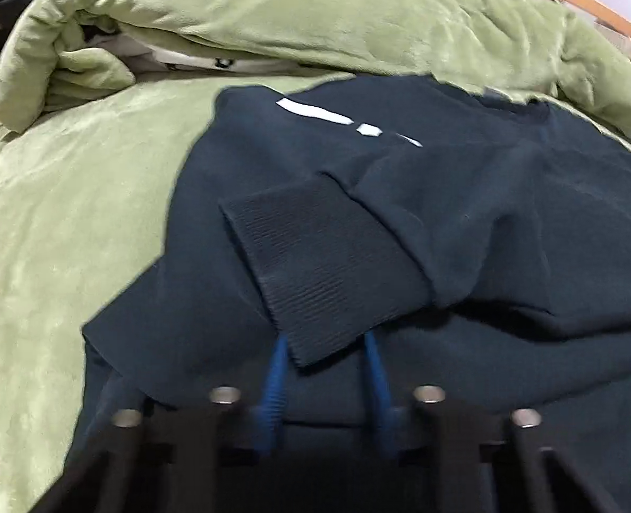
shallower of pixel (x=105, y=335) and pixel (x=90, y=162):
Pixel (x=105, y=335).
shallower of pixel (x=283, y=307) and pixel (x=493, y=128):
Pixel (x=283, y=307).
shallower of pixel (x=361, y=66) and pixel (x=309, y=256):
Pixel (x=309, y=256).
lens-to-pixel (x=466, y=202) distance:
15 centimetres.
pixel (x=361, y=66) ↔ pixel (x=493, y=128) distance:
18 centimetres.
